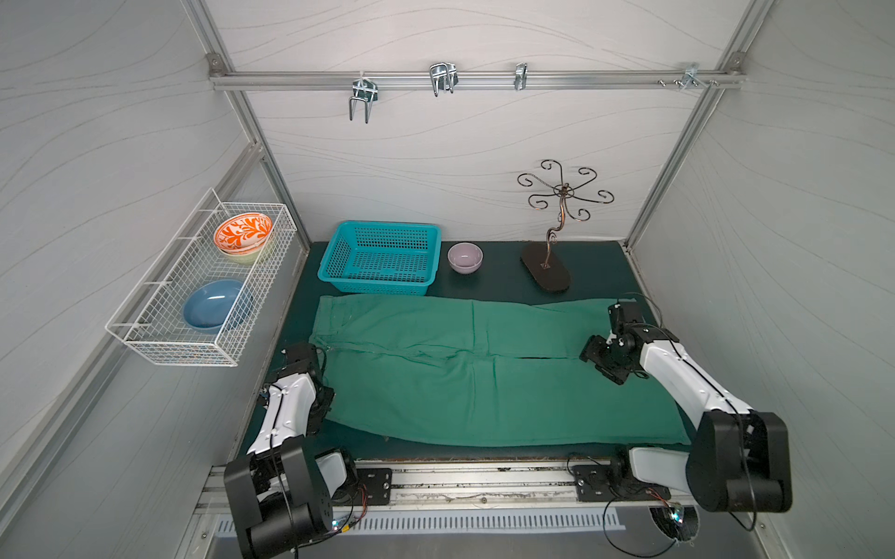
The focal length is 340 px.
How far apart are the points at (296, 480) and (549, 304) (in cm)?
80.6
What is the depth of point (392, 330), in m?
1.000
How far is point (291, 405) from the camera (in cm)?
51.3
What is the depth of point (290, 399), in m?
0.526
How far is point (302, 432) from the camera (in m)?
0.499
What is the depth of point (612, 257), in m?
1.193
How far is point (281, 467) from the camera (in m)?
0.413
